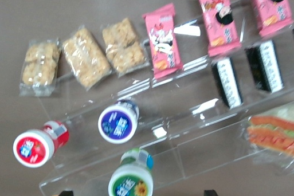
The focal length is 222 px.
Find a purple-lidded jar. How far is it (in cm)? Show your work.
Pixel: (118, 121)
Edge pixels: (98, 121), (137, 121)
Size in the image = 137 - 98 = 39 px
Actual size ≈ 5.6 cm
Distance from the camera = focal length × actual size / size in the image = 222 × 5.6 / 39 = 31.9 cm
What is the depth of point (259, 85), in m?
0.35
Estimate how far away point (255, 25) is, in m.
0.43
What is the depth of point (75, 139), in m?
0.50
